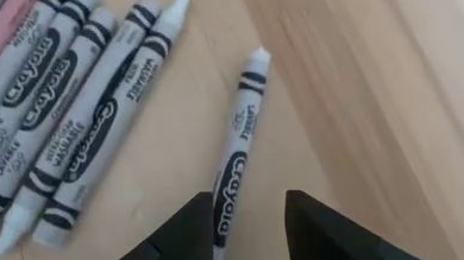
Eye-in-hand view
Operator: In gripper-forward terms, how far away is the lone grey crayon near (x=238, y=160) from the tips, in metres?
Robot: 0.013 m.
